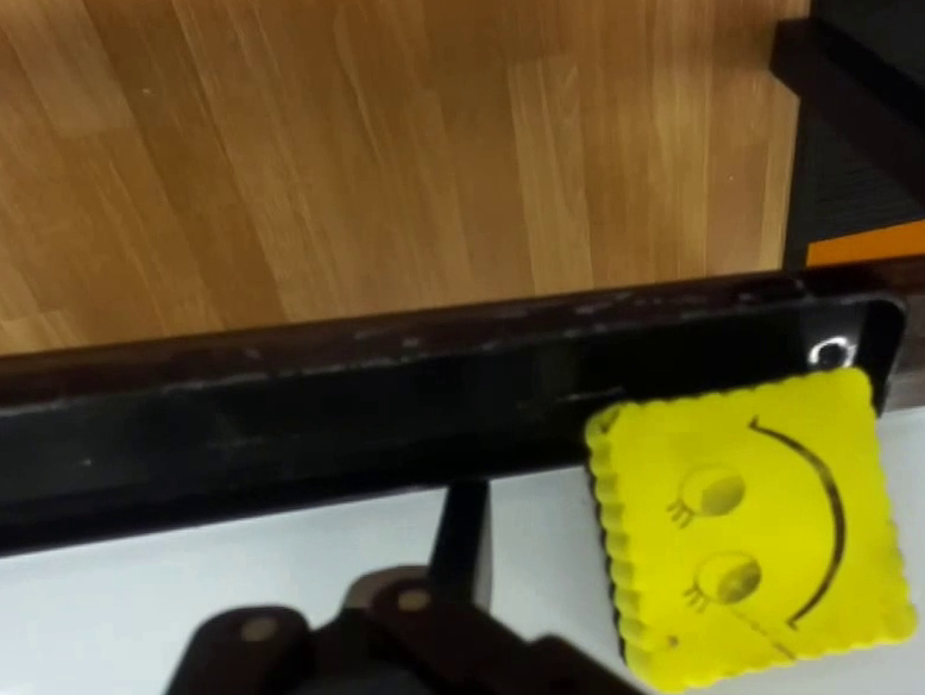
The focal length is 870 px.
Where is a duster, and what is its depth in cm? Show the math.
Pixel: (754, 540)
Endpoints: (606, 557), (889, 500)
Size in pixels = sqrt((889 - 606)**2 + (557 - 500)**2) = 289 px
Real size ~ 5.2 cm
Depth = focal length * real size / size in pixels = 870 * 5.2 / 289 = 15.7 cm
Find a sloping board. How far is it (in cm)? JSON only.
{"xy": [81, 605], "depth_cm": 16.3}
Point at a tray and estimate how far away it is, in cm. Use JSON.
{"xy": [202, 458], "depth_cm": 15.9}
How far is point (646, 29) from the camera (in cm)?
32.6
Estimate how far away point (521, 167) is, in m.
0.352
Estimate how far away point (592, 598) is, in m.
0.172
